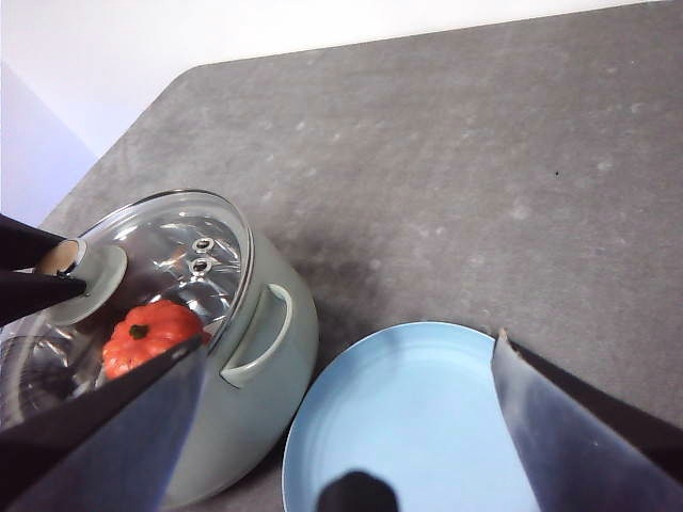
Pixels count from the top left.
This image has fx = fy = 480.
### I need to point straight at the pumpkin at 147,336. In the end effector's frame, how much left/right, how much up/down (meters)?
0.161 meters to the left and 0.129 meters down.

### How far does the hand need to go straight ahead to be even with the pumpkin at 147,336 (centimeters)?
22.2 centimeters.

